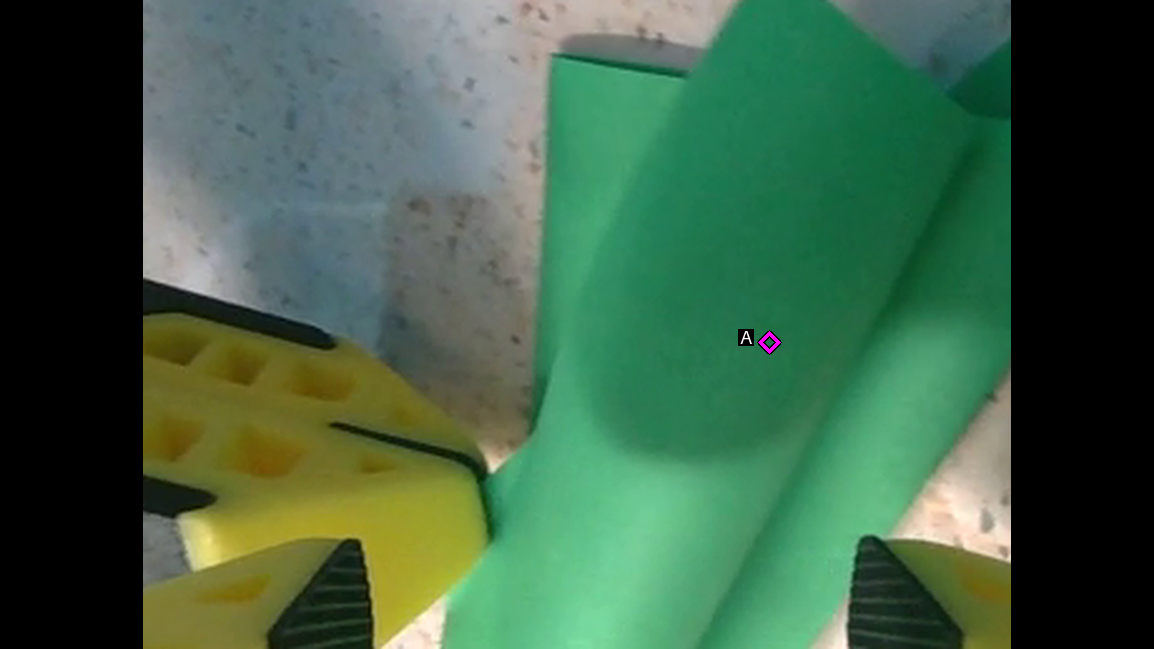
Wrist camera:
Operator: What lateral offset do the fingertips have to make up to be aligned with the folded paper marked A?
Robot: 0.016 m right.
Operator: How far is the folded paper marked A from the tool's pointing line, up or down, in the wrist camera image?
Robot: Around 0.018 m up, I think.
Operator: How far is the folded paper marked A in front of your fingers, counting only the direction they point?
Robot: Approximately 0.014 m.
